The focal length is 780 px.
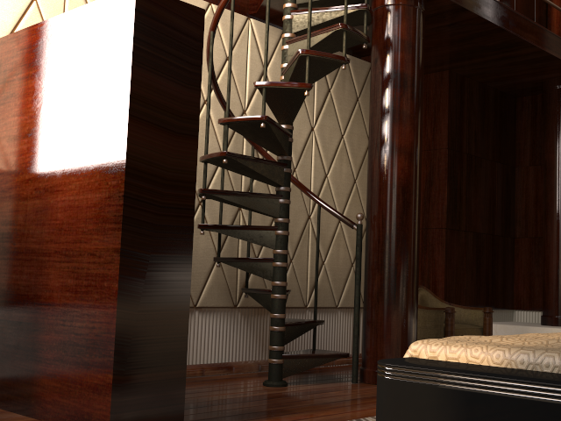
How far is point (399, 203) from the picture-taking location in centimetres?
428

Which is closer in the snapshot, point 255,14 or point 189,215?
point 189,215

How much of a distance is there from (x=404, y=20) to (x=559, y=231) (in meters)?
2.39

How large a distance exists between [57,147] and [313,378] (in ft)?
6.91

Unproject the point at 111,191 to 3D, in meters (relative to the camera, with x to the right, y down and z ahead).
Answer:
(-0.58, -0.07, 2.73)

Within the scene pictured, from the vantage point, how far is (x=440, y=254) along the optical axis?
5.78 metres

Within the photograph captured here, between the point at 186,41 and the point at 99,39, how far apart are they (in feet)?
1.03

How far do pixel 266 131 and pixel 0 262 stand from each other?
54.4 inches

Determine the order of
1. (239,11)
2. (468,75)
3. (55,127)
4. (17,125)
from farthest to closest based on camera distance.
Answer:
(468,75)
(239,11)
(17,125)
(55,127)

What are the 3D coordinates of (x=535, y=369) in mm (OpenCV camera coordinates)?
(675, 422, 2023)

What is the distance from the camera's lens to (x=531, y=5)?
6475 millimetres

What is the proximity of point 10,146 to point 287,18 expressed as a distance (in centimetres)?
166

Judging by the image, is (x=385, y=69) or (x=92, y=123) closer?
(x=92, y=123)

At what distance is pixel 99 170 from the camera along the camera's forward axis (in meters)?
2.80

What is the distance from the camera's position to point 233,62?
4.68 metres

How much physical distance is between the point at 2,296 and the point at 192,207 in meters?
0.95

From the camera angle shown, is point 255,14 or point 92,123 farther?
point 255,14

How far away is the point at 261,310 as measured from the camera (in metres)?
4.79

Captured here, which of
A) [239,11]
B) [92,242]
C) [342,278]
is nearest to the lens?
[92,242]

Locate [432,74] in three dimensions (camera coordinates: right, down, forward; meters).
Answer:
(1.18, -1.06, 5.99)

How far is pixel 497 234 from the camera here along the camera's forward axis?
630 cm

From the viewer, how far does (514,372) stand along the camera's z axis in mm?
1956

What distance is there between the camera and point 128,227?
2.69m
